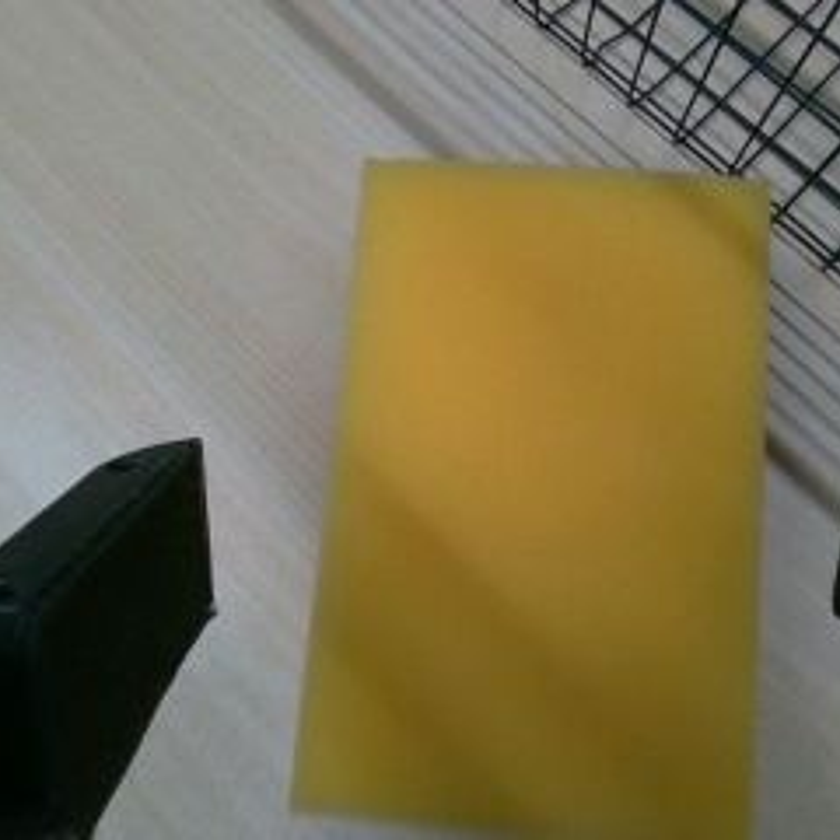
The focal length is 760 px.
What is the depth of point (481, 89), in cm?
16.7
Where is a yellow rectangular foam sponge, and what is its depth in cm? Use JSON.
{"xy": [533, 670], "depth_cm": 11.2}
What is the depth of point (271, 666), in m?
0.15
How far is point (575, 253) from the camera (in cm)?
12.3
